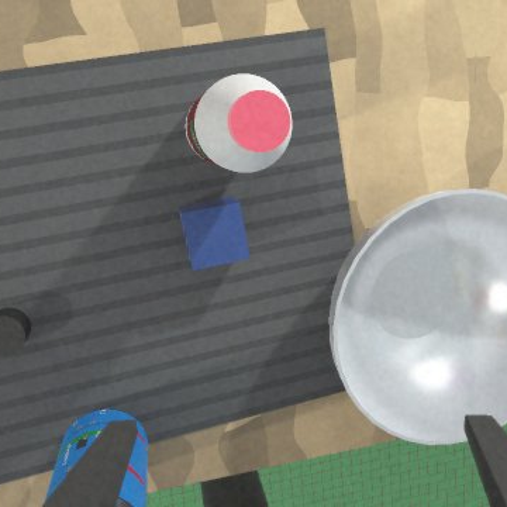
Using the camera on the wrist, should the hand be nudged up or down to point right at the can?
The gripper should go down.
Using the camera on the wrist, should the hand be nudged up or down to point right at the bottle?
The gripper should go up.
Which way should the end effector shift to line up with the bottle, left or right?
From what I can see, left.
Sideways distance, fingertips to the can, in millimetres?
Looks like 153 millimetres to the left.
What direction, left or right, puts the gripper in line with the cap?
Confirmed: left.
